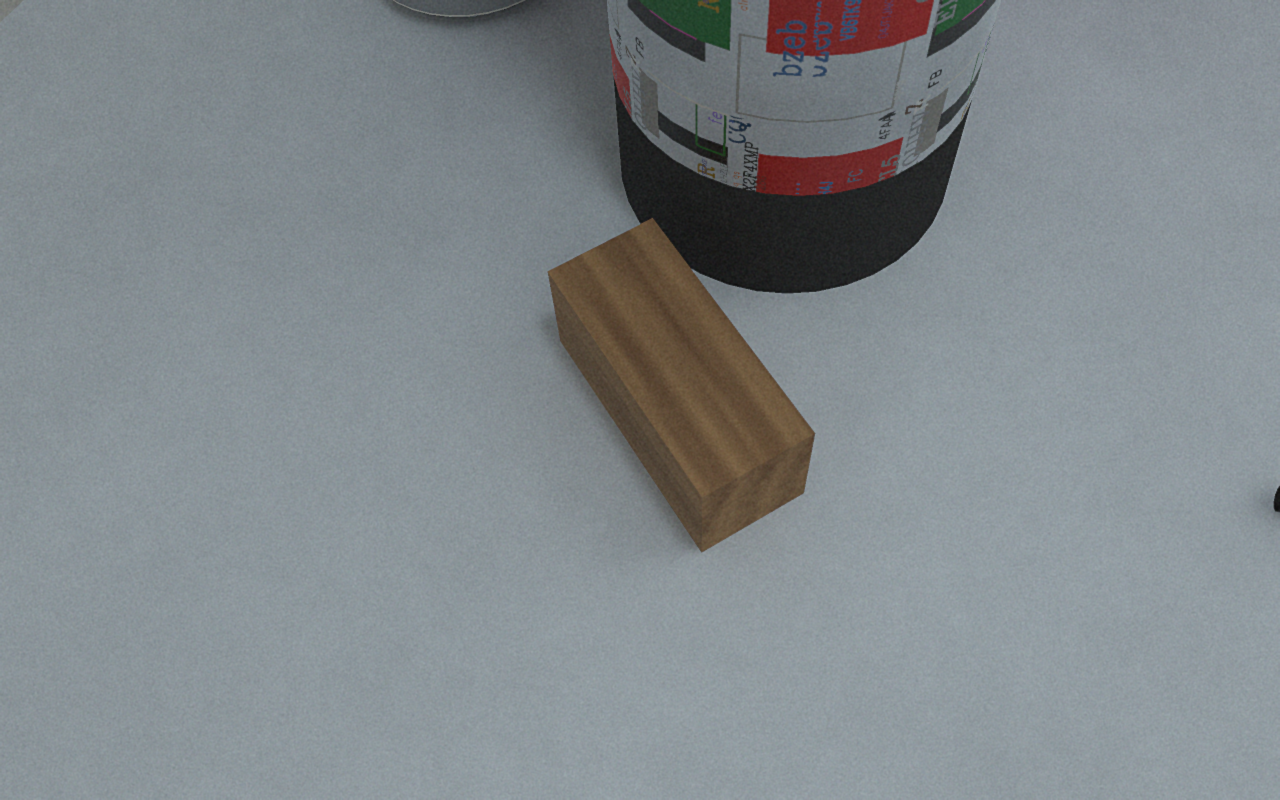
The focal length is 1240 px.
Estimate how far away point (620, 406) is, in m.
0.282
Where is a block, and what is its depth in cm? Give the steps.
Location: (681, 384)
Edge pixels: (594, 247), (770, 511)
Size in the image = √((770 − 594)² + (511 − 247)²) = 317 px
Real size ≈ 7.2 cm
Distance from the camera = focal length × real size ÷ size in the image = 1240 × 7.2 ÷ 317 = 28.2 cm
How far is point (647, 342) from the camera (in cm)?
27.1
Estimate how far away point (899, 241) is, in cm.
30.8
